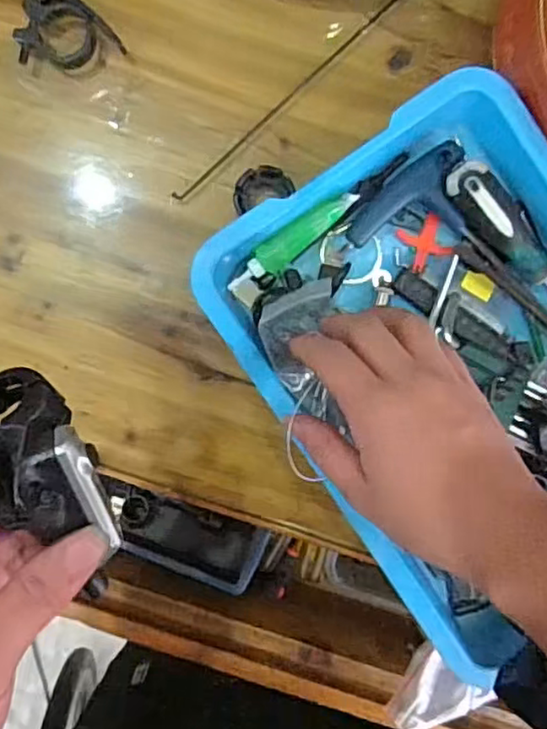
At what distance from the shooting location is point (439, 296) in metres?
0.408

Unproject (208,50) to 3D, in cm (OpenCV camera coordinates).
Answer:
(-4.4, -21.4, 43.3)

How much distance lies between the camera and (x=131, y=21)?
0.425 m

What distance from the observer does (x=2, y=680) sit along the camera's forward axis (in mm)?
226

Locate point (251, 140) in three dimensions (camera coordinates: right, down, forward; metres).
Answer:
(-0.015, -0.148, 0.421)

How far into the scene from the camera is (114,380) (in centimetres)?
42.8

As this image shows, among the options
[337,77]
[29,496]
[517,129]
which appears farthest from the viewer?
[337,77]

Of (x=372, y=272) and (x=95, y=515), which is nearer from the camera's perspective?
(x=95, y=515)

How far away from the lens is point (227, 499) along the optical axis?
0.438 m

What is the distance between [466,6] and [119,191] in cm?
25.9

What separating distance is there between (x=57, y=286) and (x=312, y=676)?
334mm

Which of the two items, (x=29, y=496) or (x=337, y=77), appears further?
(x=337, y=77)

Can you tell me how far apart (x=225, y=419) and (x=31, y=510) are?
0.677 feet

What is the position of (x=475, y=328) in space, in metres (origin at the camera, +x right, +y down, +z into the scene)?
(0.128, -0.023, 0.411)

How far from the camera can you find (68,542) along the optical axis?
0.247 meters

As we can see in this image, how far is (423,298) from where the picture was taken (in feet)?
1.349

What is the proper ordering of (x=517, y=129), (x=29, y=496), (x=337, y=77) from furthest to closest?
(x=337, y=77), (x=517, y=129), (x=29, y=496)

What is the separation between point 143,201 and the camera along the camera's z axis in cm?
42.1

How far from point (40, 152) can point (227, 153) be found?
0.125 meters

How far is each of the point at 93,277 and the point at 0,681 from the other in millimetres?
263

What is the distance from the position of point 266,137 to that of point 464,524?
0.274 meters

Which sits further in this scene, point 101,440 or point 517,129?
point 101,440

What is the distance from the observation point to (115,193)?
420 millimetres
